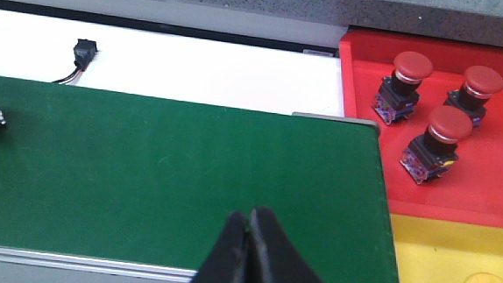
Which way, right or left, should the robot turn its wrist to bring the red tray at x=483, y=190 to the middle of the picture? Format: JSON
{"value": "right"}

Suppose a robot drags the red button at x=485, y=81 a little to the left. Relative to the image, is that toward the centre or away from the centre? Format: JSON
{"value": "toward the centre"}

